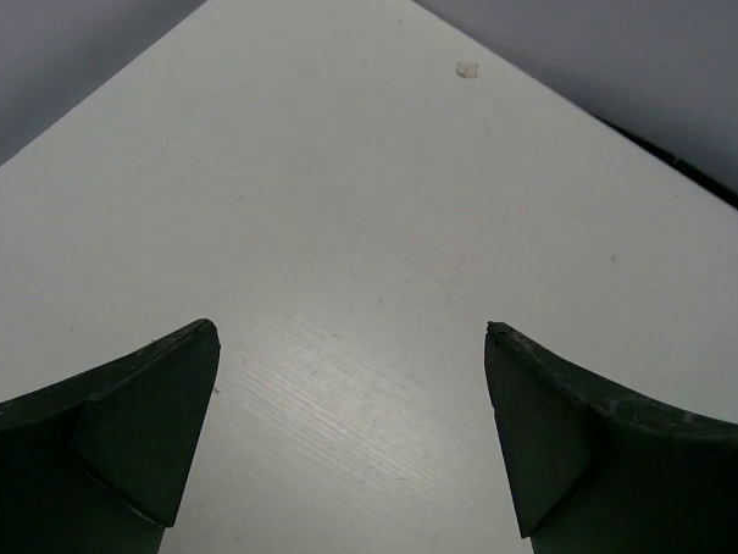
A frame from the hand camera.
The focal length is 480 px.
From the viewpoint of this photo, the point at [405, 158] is 18.9in away.
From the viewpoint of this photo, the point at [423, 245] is 17.6in away.
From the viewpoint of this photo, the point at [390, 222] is 17.7in away.
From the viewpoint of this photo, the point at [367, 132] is 18.9in away.
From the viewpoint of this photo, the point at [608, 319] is 18.3in away.
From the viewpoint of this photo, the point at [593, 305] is 18.4in away.
